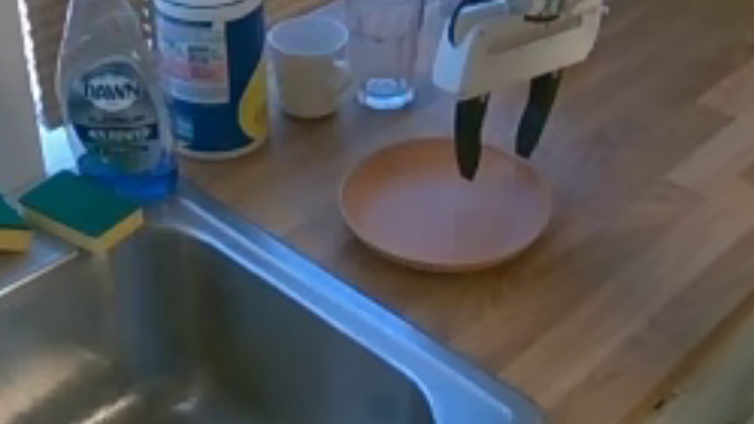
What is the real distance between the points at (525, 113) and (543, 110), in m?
0.020
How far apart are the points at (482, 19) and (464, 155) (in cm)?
15.2
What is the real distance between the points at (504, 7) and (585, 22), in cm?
12.2
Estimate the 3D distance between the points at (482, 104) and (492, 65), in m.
0.044
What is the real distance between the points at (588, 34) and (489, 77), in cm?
14.4
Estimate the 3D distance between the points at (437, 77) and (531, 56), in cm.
10.1
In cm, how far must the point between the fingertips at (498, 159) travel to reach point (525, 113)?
5.4
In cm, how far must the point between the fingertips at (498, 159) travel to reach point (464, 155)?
5.4
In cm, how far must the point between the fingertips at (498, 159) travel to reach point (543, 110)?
6.4
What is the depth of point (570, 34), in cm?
113.8
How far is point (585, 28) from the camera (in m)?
1.152
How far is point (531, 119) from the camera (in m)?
1.179
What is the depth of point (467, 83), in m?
1.055
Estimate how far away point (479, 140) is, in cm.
111.6
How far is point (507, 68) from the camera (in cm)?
108.7
